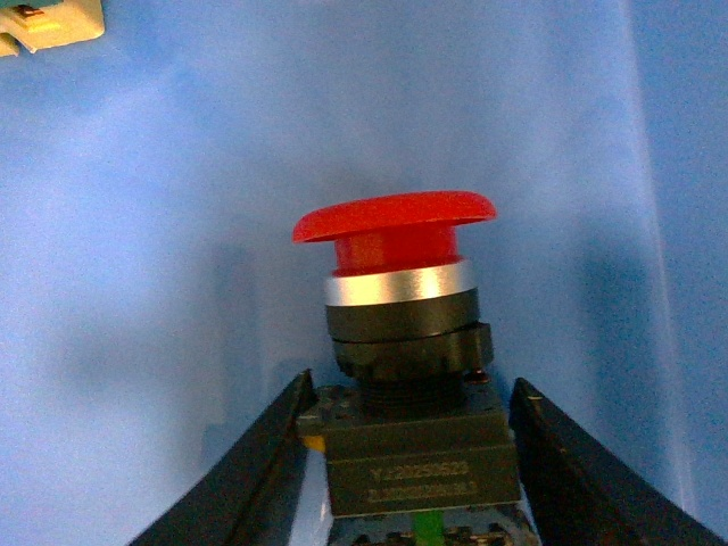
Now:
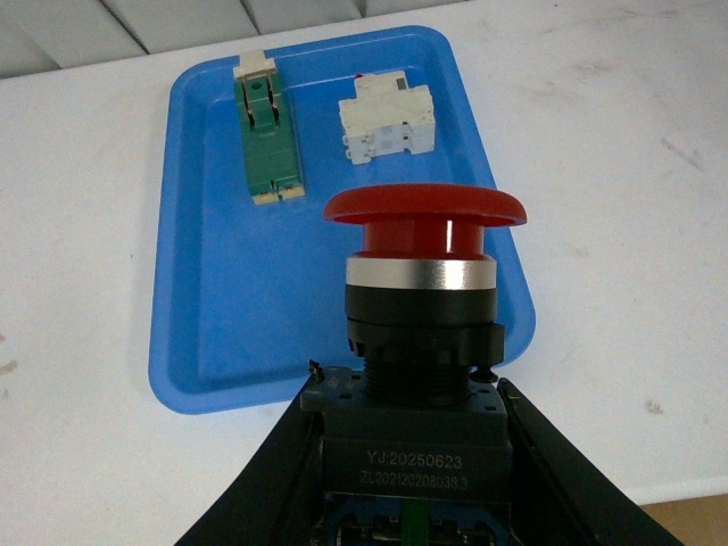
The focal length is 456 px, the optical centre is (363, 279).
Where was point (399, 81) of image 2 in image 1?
out of view
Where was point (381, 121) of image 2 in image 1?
out of view
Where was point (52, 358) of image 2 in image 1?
out of view
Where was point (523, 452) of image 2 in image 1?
on the gripper
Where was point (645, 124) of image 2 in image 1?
out of view
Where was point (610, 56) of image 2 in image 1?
out of view
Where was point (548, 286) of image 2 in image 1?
out of view
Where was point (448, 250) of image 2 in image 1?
moved
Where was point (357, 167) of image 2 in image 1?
out of view
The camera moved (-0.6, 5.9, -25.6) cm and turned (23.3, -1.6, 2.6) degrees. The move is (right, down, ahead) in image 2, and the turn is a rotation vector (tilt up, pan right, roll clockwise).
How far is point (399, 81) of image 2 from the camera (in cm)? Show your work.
Match in image 1: out of view, so can't triangulate
Estimated depth ≈ 38.6 cm
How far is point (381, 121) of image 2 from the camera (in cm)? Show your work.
Match in image 1: out of view, so can't triangulate
Estimated depth ≈ 36.9 cm
